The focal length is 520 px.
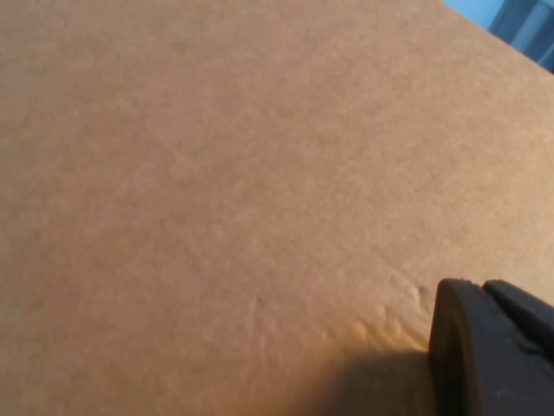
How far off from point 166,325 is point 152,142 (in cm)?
5.1

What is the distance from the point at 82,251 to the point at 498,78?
15.2 centimetres

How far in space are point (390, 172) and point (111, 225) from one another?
3.02 inches

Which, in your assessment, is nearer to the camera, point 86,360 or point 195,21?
point 86,360

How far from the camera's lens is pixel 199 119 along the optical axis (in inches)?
5.68

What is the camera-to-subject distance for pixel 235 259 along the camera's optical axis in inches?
4.73

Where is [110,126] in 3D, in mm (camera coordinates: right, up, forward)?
(-43, 22, 136)

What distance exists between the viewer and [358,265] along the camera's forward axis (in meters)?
0.127

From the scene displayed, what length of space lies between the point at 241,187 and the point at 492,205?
0.235 feet

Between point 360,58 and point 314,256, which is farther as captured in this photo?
point 360,58

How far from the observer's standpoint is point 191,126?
0.466 ft

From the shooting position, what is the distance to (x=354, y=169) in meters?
0.146

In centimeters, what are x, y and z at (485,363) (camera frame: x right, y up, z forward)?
(3.0, -2.2, 7.9)

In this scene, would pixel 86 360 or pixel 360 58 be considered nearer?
pixel 86 360

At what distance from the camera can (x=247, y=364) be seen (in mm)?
106

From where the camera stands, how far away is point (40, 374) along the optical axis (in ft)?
0.320

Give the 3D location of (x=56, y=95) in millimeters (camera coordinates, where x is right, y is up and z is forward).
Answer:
(-58, 31, 139)

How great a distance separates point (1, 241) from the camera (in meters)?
0.111

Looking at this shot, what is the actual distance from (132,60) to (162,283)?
2.90 inches

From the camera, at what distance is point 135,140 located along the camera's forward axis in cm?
13.5

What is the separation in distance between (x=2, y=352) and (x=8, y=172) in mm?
44
